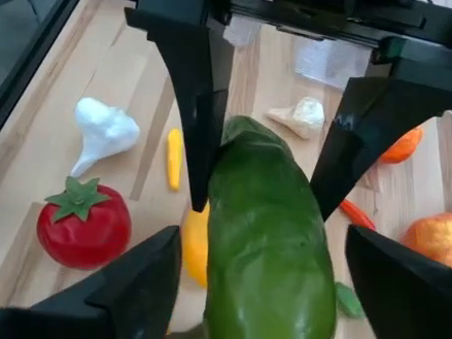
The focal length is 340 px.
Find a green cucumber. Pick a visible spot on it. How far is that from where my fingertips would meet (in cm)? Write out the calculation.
Where the fingertips would meet: pixel (265, 241), depth: about 10.9 cm
Green cucumber: pixel (271, 300), depth: about 8.2 cm
Ahead = object depth - fingertip depth = 8.2 - 10.9 = -2.7 cm
Right of the fingertips: about -0.1 cm
Down from the fingertips: about 1.0 cm
Distance = sqrt(ahead^2 + right^2 + down^2) = sqrt((-2.7)^2 + (-0.1)^2 + 1.0^2) = 2.9 cm
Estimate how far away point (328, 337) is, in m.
0.083
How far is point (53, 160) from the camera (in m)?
0.312
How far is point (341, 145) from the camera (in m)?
0.126
